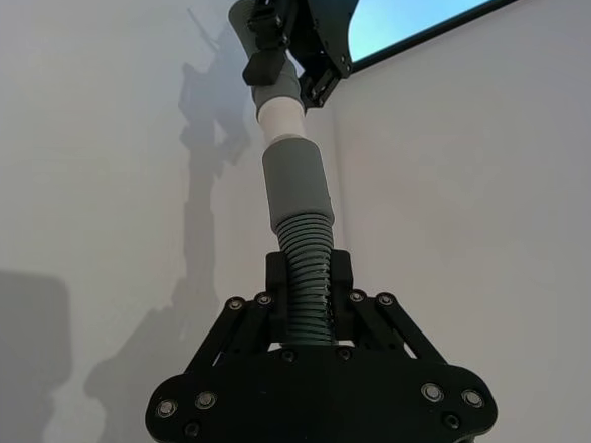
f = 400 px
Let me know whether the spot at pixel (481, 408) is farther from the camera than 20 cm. No
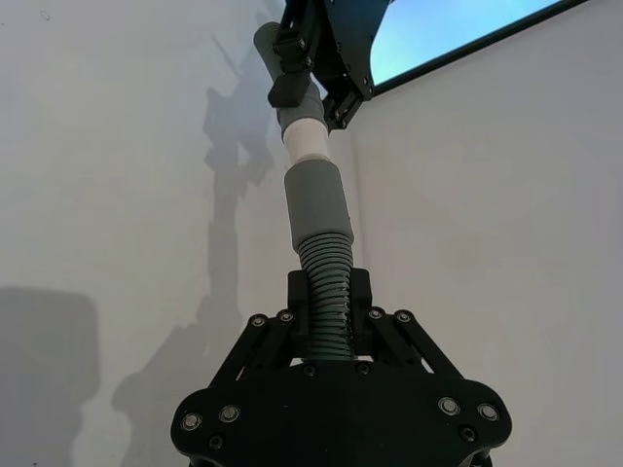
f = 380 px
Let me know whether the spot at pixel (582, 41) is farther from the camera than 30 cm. Yes
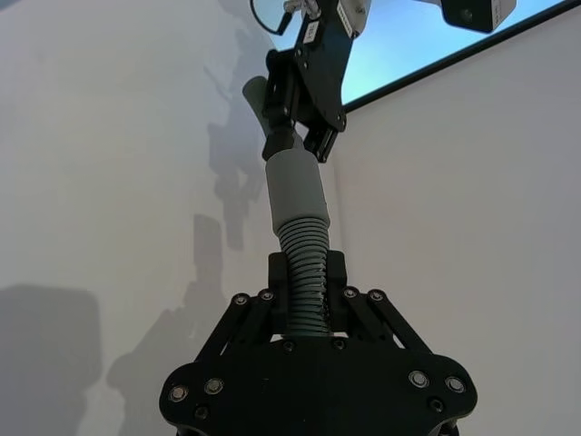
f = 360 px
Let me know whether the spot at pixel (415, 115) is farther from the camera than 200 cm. No
